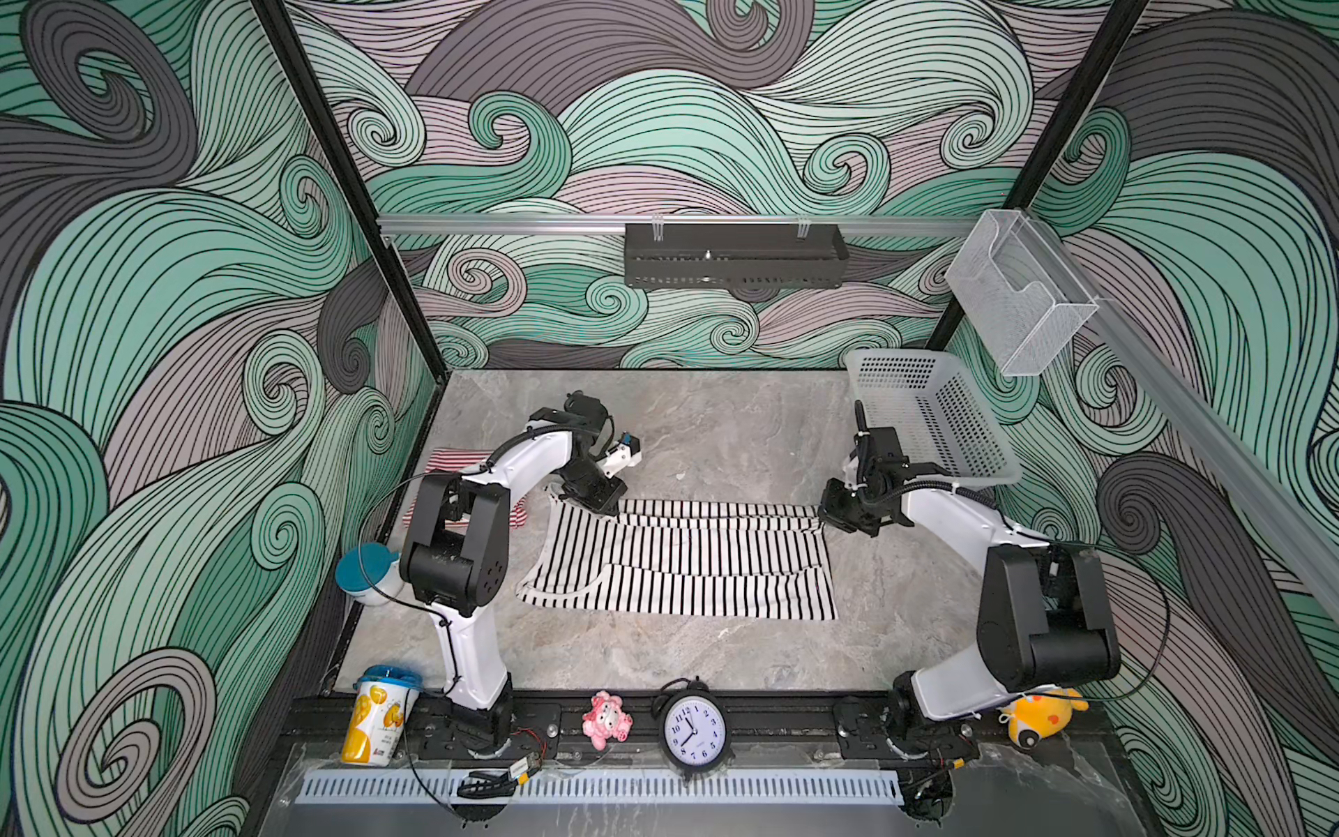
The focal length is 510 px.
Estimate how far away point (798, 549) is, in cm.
93.7
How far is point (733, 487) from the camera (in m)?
1.031
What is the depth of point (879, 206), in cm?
96.0
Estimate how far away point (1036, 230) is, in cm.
86.8
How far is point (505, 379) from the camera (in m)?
1.224
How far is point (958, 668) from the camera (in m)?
0.567
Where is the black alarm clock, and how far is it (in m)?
(695, 729), 0.730 m
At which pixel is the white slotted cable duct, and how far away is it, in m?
(878, 787), 0.709 m
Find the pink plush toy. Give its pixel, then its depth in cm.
(604, 720), 72.6 cm
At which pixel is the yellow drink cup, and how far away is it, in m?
(385, 694), 0.718 m
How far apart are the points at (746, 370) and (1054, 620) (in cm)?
85.9
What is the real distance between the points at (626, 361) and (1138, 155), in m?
0.959
